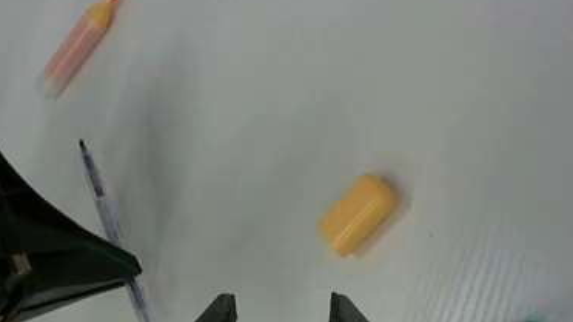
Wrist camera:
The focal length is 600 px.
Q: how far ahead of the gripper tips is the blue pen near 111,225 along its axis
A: 7.7 inches
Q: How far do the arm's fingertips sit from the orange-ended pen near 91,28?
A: 15.2 inches
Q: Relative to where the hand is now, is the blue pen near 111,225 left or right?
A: left
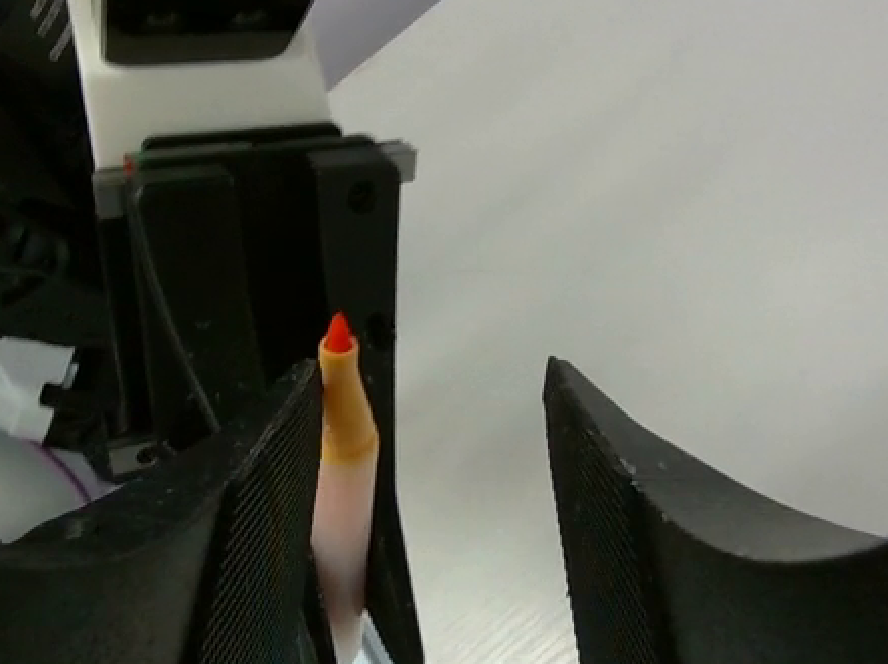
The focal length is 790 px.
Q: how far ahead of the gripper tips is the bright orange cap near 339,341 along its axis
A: 0.3 inches
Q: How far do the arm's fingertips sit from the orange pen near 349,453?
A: 0.9 inches
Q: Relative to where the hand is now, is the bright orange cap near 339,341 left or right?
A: left
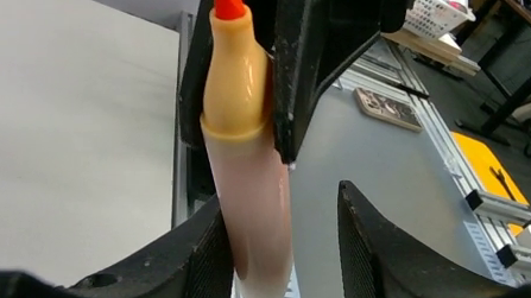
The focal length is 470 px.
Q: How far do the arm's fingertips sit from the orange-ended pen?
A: 2.1 inches
